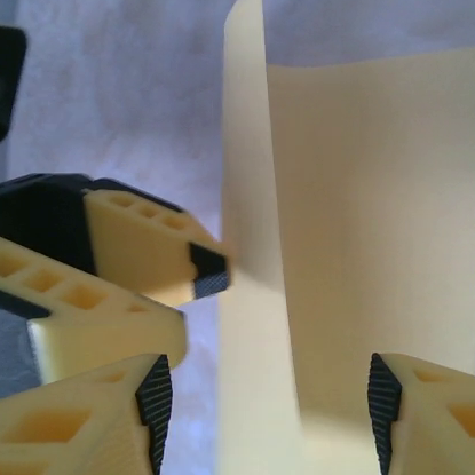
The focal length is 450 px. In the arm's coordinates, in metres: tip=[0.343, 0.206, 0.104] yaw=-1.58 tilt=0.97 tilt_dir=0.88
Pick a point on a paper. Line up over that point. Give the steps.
Paper: at (371, 163)
Where the gripper would land: (471, 323)
Gap right in the image ≈ -0.038 m
Gap up in the image ≈ 0.062 m
Image right, in the arm's axes = (cos(yaw), sin(yaw)) = (cos(-1.58), sin(-1.58)) = (-0.009, -1.000)
Image up, in the arm's axes = (-sin(yaw), cos(yaw)) = (1.000, -0.009)
Move = gap right · image right + gap up · image up = -0.038 · (-0.009, -1.000) + 0.062 · (1.000, -0.009) = (0.062, 0.037) m
New position = tip + move = (0.343, 0.206) + (0.062, 0.037) = (0.405, 0.243) m
Length of the move = √(0.062² + 0.037²) = 0.072 m
Already lined up (within 0.02 m)? 0.072 ≥ 0.02, so no
